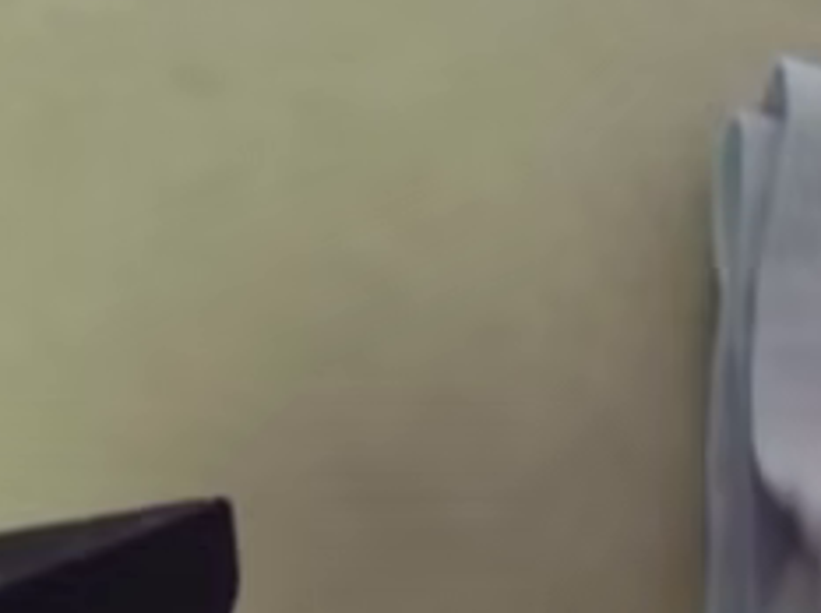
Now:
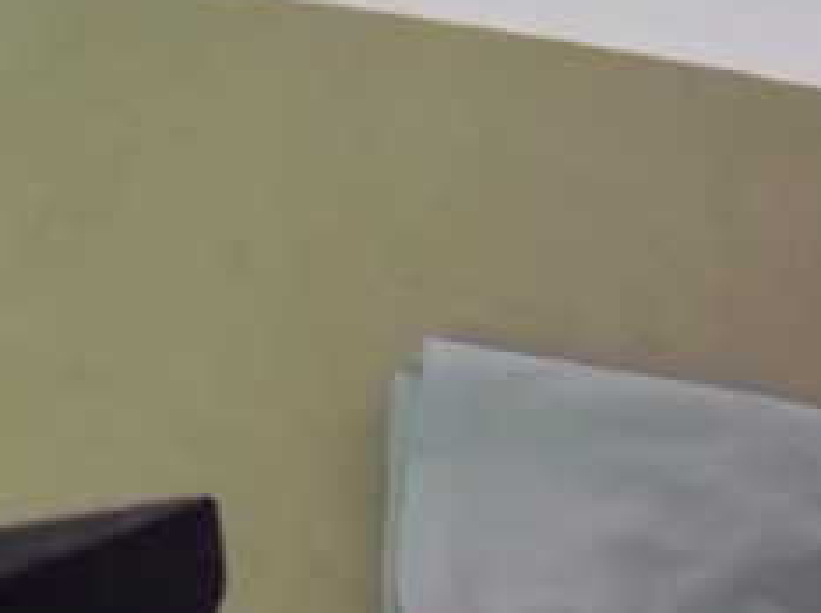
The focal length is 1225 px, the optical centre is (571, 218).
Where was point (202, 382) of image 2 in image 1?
[416, 104]
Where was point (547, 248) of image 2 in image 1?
out of view
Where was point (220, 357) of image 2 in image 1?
[446, 66]
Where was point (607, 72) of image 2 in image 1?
out of view
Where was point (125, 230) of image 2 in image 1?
out of view
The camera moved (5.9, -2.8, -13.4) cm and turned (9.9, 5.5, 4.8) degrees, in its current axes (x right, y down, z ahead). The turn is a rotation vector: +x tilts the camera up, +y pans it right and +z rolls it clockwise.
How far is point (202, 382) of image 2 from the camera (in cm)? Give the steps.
In image 1: (416, 104)
Lens distortion: too large to triangulate
Depth ≈ 33.7 cm
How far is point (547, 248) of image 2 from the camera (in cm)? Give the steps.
In image 1: out of view, so can't triangulate
Depth ≈ 40.9 cm
